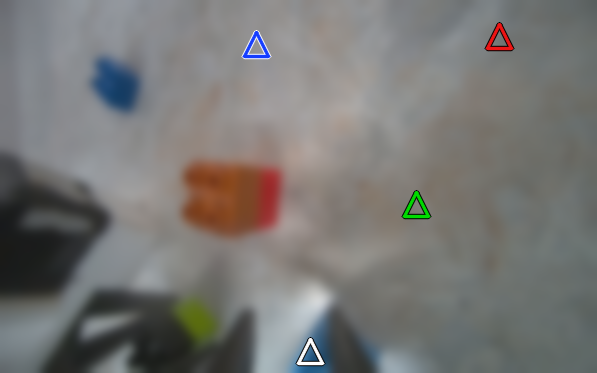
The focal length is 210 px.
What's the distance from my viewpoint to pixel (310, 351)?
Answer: 9.7 centimeters, roughly.
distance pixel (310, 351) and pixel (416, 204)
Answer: Around 7.8 centimeters, point to point.
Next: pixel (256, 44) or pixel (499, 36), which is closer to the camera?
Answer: Pixel (499, 36) is closer to the camera.
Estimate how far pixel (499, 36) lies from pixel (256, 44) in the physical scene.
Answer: Looks like 11.7 centimeters.
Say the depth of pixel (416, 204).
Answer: 9.2 centimeters from the camera.
